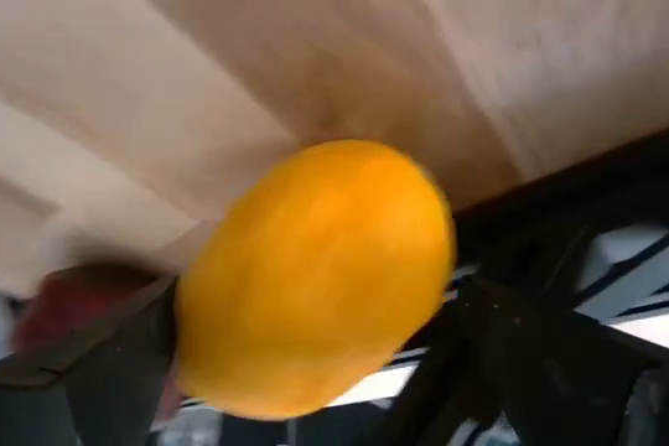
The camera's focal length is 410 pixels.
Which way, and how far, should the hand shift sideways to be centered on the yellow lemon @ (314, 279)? Close to 0.2 in left.
